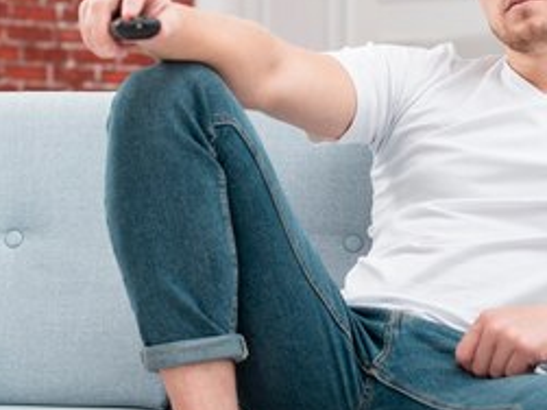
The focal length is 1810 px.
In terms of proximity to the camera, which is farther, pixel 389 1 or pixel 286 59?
pixel 389 1

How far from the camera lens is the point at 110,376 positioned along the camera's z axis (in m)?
2.71

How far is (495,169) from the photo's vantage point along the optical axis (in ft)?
7.77

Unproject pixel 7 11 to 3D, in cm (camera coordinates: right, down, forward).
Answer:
(-104, -76, 707)

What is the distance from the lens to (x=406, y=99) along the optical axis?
8.04ft

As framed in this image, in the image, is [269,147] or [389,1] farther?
[389,1]

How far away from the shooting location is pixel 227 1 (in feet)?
26.2

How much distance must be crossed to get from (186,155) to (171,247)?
105 millimetres

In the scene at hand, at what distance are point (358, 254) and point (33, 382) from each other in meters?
0.52

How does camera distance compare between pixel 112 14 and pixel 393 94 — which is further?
pixel 393 94

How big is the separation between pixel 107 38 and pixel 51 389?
0.80m

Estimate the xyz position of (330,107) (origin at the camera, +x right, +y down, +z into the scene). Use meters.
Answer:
(0.07, -0.12, 2.33)

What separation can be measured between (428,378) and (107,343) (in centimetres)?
73

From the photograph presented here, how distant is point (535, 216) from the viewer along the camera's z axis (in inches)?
92.1

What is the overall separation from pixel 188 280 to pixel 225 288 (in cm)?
4

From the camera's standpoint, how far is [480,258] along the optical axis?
2315mm

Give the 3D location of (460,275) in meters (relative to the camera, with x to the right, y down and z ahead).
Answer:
(0.24, 0.09, 2.31)

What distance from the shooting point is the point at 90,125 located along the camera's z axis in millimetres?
2797

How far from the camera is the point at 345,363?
6.94 ft

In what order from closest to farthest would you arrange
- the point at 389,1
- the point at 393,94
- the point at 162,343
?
the point at 162,343
the point at 393,94
the point at 389,1

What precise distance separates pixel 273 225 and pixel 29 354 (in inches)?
30.0

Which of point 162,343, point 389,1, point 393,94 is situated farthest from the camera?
point 389,1

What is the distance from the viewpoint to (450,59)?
8.23 ft
